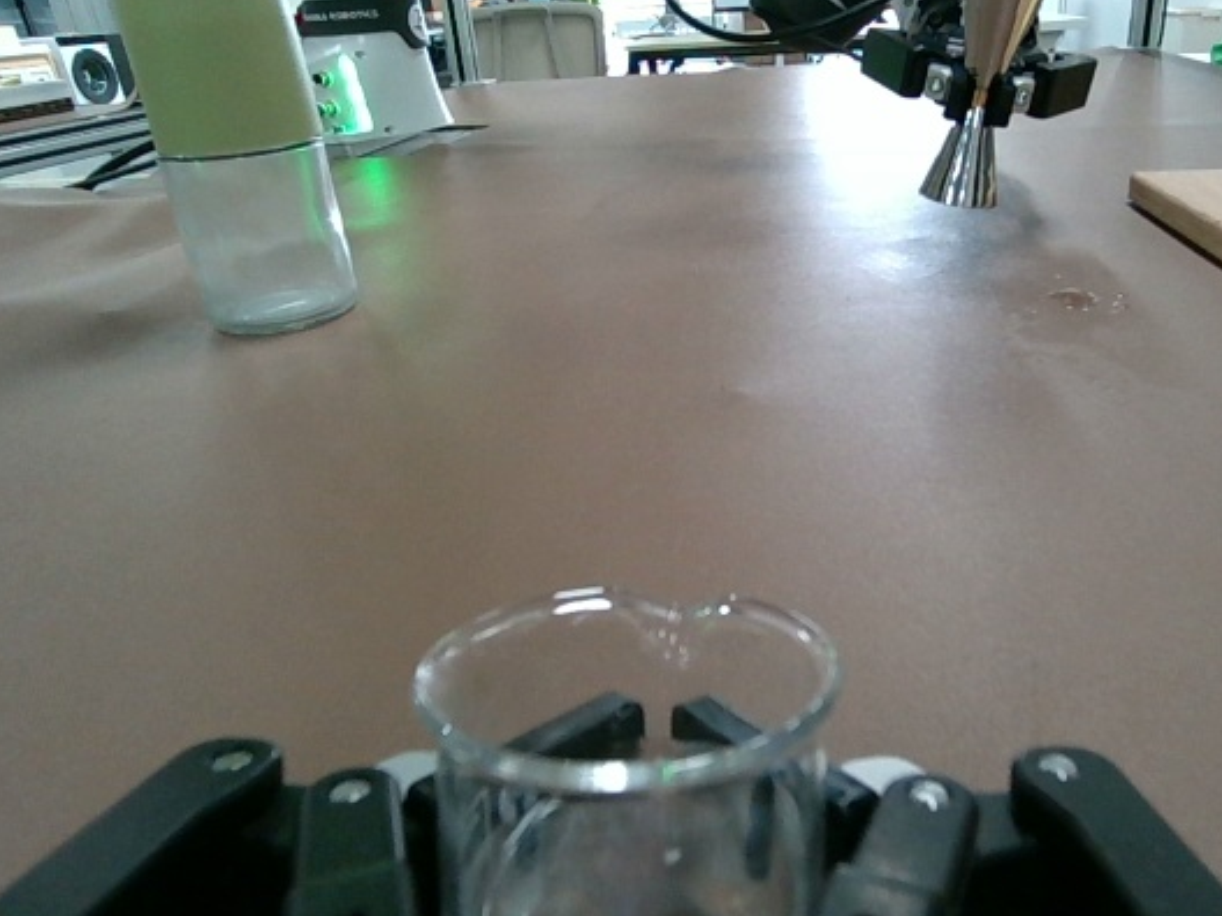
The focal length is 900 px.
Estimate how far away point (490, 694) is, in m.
0.150
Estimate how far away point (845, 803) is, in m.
0.124
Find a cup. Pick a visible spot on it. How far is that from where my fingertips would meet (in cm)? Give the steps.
Where the fingertips would meet: at (670, 709), depth ≈ 16.4 cm
Cup: at (571, 840), depth ≈ 10.8 cm
Ahead = object depth − fingertip depth = 10.8 − 16.4 = -5.6 cm
Right of the fingertips ≈ -0.8 cm
Down from the fingertips ≈ -0.4 cm
Straight-line distance = √(ahead² + right² + down²) = √((-5.6)² + (-0.8)² + (-0.4)²) = 5.7 cm
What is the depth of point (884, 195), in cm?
61.1
